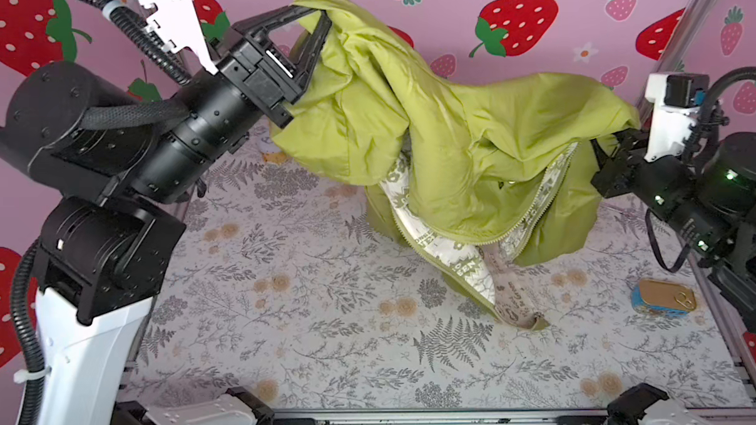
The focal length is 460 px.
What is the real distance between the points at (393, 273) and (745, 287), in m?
0.652
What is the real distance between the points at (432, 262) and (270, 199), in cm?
58.5
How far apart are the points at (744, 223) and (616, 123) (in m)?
0.153
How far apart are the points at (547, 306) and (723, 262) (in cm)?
53.9
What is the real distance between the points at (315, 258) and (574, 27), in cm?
80.0
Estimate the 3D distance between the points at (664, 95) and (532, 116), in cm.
13.9
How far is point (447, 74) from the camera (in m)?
1.182
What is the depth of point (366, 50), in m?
0.350
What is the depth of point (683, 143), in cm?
46.9
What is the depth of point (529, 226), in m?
0.649
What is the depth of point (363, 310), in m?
0.906
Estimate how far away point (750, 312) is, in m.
0.396
